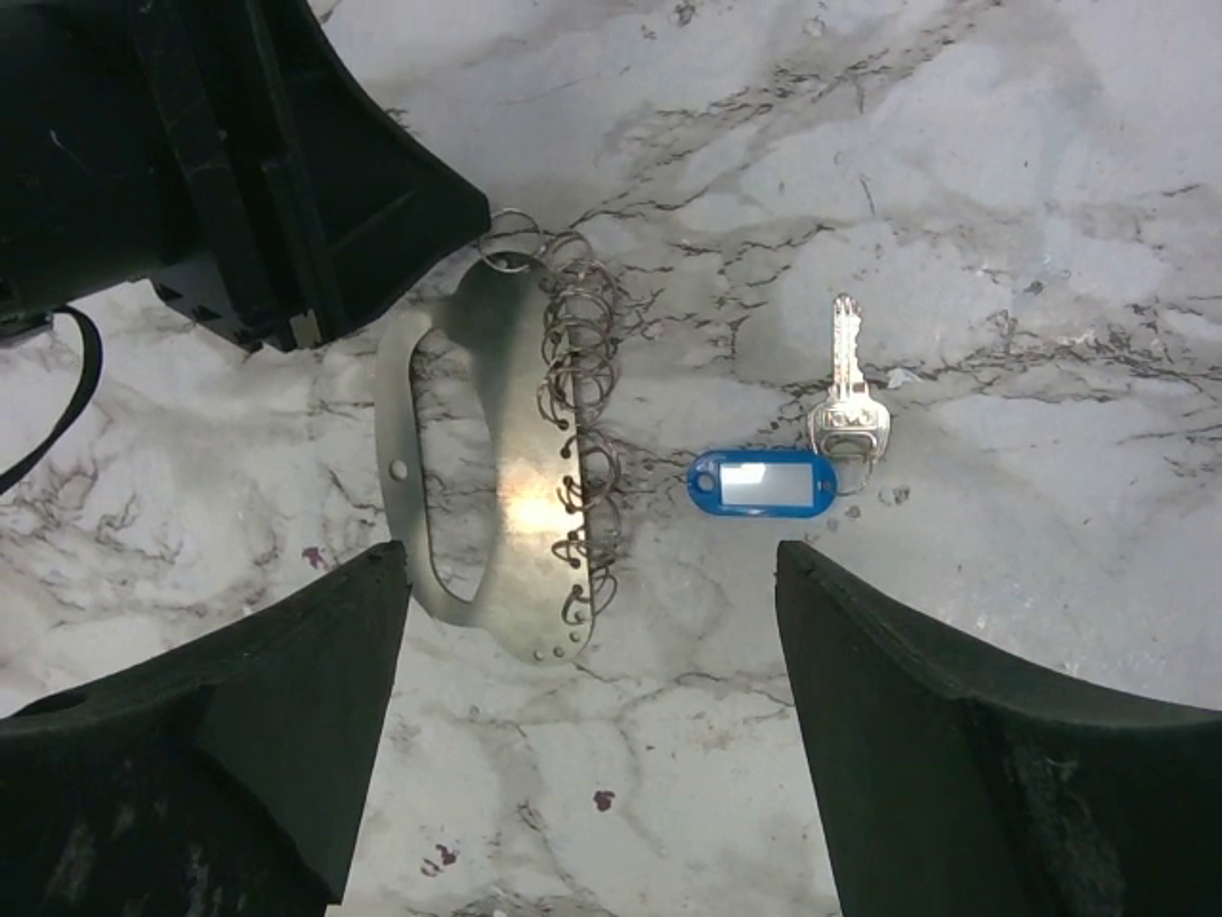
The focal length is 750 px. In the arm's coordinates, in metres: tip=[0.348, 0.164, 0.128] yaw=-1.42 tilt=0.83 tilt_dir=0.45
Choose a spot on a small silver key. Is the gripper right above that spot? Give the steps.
Small silver key: pixel (850, 425)
Spot straight below the gripper: (702, 492)
Gap right in the image ≈ 0.048 m
Gap up in the image ≈ 0.022 m
Image right, in the arm's axes = (cos(yaw), sin(yaw)) = (cos(-1.42), sin(-1.42)) = (0.150, -0.989)
Image up, in the arm's axes = (-sin(yaw), cos(yaw)) = (0.989, 0.150)
Move = gap right × image right + gap up × image up = 0.048 × (0.150, -0.989) + 0.022 × (0.989, 0.150) = (0.029, -0.044) m
Target = tip + move = (0.348, 0.164) + (0.029, -0.044) = (0.377, 0.120) m
Distance to move = √(0.029² + (-0.044)²) = 0.053 m
Lined up (within 0.02 m)? 0.053 ≥ 0.02, so no
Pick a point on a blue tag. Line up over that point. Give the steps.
Blue tag: pixel (732, 482)
Spot straight below the gripper: (702, 492)
Gap right in the image ≈ 0.011 m
Gap up in the image ≈ 0.003 m
Image right, in the arm's axes = (cos(yaw), sin(yaw)) = (cos(-1.42), sin(-1.42)) = (0.150, -0.989)
Image up, in the arm's axes = (-sin(yaw), cos(yaw)) = (0.989, 0.150)
Move = gap right × image right + gap up × image up = 0.011 × (0.150, -0.989) + 0.003 × (0.989, 0.150) = (0.005, -0.010) m
Target = tip + move = (0.348, 0.164) + (0.005, -0.010) = (0.353, 0.154) m
Distance to move = √(0.005² + (-0.010)²) = 0.011 m
Already lined up (within 0.02 m)? 0.011 < 0.02, so yes
